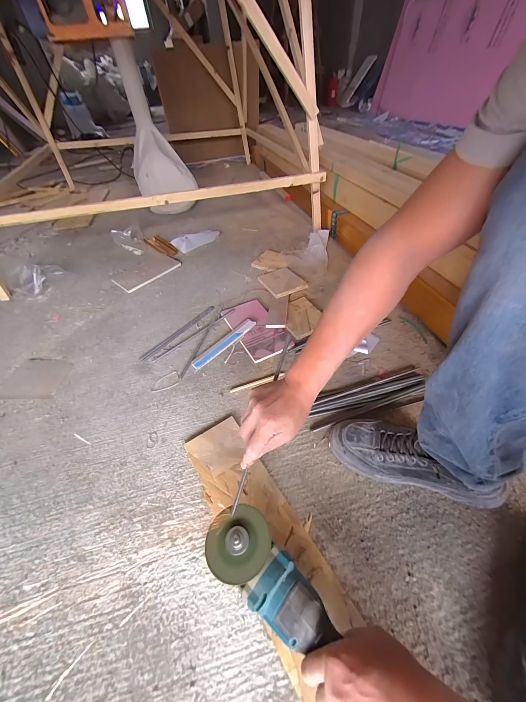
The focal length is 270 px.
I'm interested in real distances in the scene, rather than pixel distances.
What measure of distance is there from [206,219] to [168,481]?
1.21 metres

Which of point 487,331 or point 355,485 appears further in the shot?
point 355,485

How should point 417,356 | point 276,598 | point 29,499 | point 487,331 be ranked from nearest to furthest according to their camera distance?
1. point 487,331
2. point 276,598
3. point 29,499
4. point 417,356

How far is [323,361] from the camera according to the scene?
371 millimetres

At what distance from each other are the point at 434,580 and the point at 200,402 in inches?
19.03

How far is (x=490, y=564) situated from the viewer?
0.38m

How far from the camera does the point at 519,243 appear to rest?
0.608 ft

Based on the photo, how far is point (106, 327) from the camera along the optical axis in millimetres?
803

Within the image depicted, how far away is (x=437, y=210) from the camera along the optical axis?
26.5 centimetres

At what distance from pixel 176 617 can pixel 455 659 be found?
1.162 feet

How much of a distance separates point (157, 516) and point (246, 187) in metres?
0.96

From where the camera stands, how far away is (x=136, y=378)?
2.165 ft

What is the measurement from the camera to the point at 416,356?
0.65 meters

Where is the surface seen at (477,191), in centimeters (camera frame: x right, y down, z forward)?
(18.9, -14.1, 23.6)

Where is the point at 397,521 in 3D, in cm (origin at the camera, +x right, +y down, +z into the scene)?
(21.3, 27.0, 42.4)

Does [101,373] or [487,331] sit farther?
[101,373]

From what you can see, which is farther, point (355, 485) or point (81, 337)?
point (81, 337)

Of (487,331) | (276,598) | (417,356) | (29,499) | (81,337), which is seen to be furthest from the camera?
(81,337)

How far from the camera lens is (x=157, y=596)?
0.38 m

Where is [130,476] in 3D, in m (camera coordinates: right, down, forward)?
(-0.244, 0.231, 0.496)

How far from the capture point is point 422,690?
8.60 inches

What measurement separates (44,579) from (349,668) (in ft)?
1.43

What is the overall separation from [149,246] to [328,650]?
1.28m
